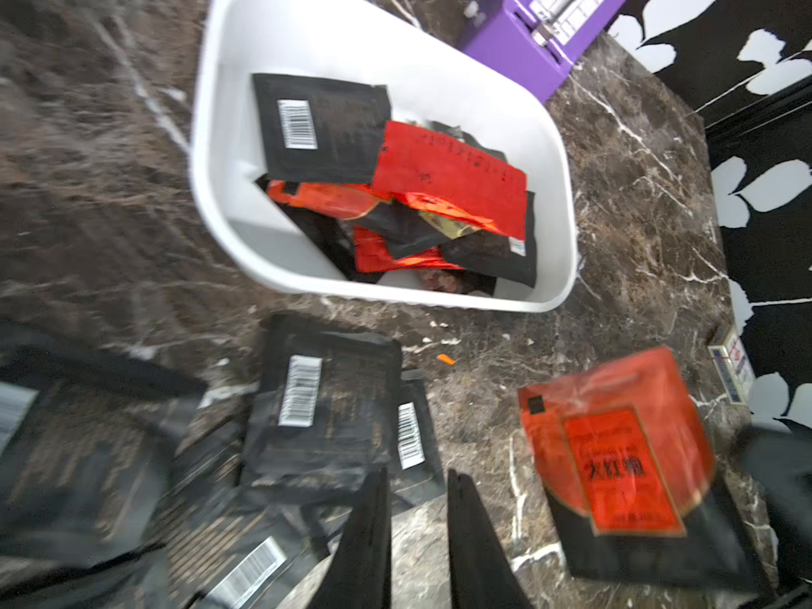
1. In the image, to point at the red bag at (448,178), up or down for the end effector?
up
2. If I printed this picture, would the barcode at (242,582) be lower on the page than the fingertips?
yes
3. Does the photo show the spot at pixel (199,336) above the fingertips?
yes
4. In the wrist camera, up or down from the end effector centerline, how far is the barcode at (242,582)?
down 11 cm
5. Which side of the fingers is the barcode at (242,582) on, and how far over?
left 9 cm
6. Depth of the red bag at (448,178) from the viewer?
22 cm
